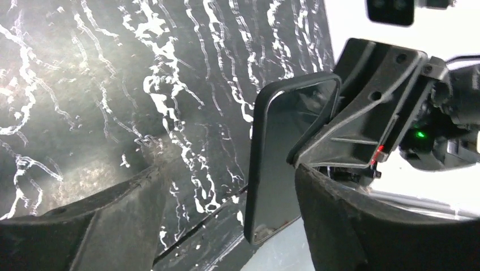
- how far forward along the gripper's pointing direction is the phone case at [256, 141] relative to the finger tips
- 0.7in
